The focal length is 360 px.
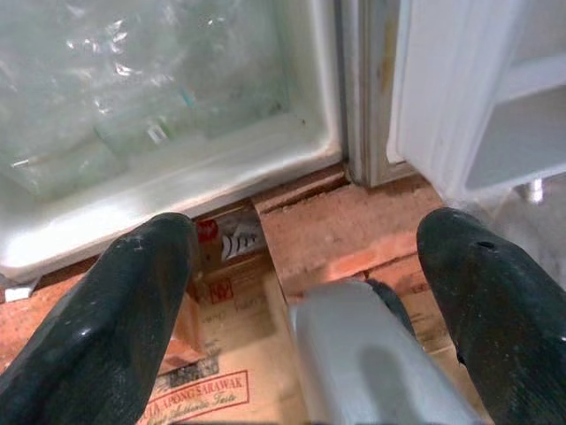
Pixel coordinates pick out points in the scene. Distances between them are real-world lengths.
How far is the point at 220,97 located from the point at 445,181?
0.263 meters

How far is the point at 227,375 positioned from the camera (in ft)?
1.755

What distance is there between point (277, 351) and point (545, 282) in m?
0.518

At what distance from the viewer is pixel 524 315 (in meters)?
0.060

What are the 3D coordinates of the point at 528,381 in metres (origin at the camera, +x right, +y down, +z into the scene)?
(0.041, 0.029, 0.061)

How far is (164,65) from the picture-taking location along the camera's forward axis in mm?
370

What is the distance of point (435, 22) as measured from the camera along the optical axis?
0.214 meters

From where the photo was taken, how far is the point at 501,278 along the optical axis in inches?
2.61

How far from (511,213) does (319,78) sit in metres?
0.445

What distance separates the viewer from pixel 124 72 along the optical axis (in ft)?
1.192

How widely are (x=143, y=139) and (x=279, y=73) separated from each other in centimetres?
17.7

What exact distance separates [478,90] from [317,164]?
224 millimetres

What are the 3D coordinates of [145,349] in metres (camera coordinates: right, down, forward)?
(-0.027, 0.027, 0.070)

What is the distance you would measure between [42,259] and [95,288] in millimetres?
425

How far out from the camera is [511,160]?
28.5 cm

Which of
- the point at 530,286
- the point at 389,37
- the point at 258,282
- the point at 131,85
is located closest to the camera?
the point at 530,286

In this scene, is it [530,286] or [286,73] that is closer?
[530,286]

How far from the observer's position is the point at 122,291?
0.063 meters

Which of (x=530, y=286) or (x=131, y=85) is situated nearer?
(x=530, y=286)

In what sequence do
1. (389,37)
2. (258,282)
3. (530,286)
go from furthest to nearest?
1. (258,282)
2. (389,37)
3. (530,286)

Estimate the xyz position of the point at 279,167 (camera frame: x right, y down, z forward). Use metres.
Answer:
(-0.005, -0.048, 0.415)

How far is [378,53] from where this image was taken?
0.866 ft
